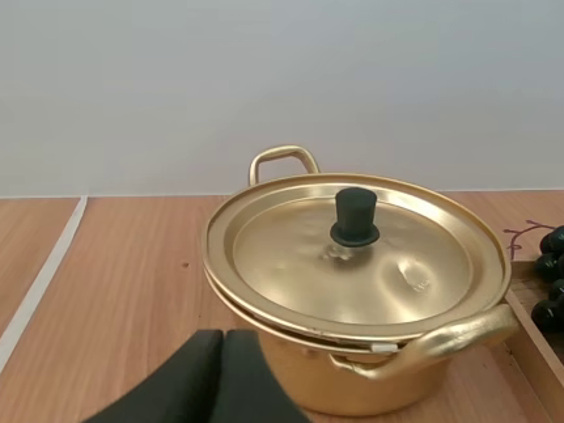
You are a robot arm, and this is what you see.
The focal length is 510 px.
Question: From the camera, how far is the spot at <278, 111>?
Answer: around 45.8 cm

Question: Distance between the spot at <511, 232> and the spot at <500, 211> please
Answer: around 3.6 cm

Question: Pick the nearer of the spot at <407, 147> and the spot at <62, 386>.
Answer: the spot at <62, 386>

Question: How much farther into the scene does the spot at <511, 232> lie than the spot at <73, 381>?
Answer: around 15.2 cm

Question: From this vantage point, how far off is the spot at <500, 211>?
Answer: around 47.2 cm

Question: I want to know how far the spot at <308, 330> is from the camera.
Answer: around 22.1 cm

